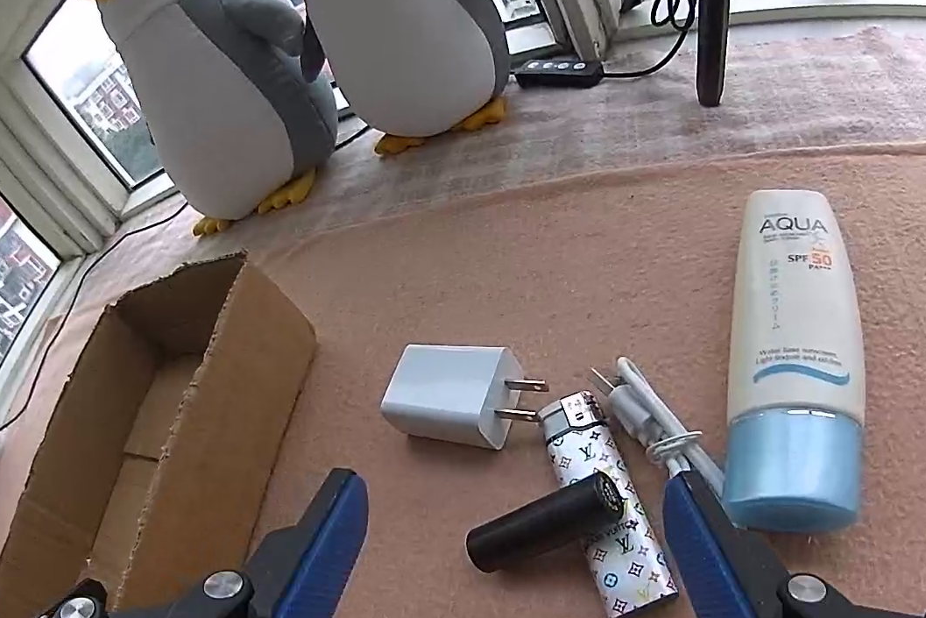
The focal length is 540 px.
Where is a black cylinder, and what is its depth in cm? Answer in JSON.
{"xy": [547, 527], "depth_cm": 15.7}
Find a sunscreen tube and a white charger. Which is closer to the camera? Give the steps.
Sunscreen tube: at (796, 351), depth: about 15.1 cm
White charger: at (455, 395), depth: about 19.8 cm
Compare the depths: 15.1 < 19.8
Closer: sunscreen tube
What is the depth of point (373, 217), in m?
0.341
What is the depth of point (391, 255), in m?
0.303
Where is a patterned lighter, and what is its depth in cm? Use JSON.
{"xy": [612, 536], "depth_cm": 15.8}
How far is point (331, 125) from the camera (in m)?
0.398
